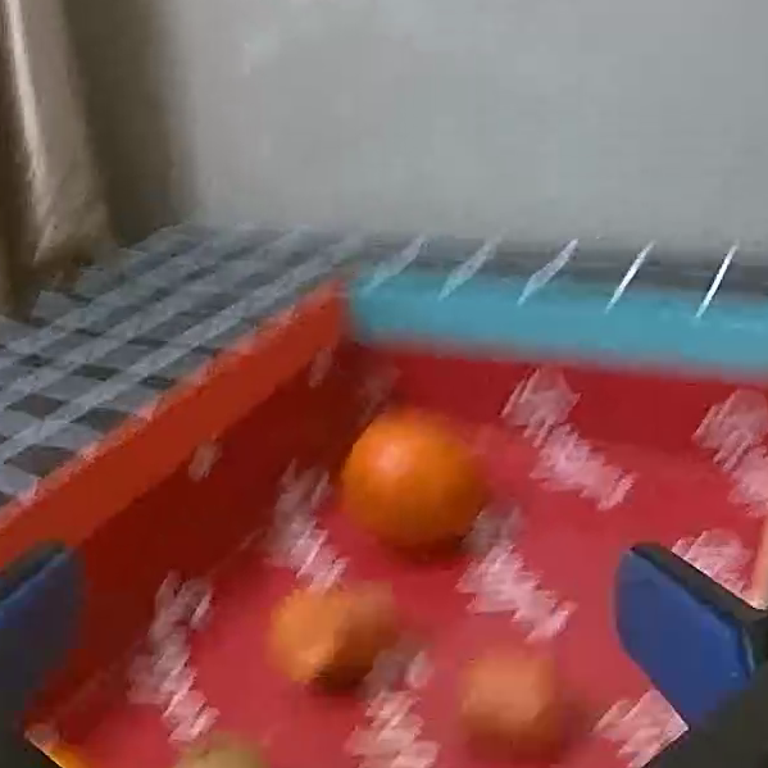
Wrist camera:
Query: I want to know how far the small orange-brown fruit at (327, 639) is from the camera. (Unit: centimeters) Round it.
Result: approximately 23 centimeters
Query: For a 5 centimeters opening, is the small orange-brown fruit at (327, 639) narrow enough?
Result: yes
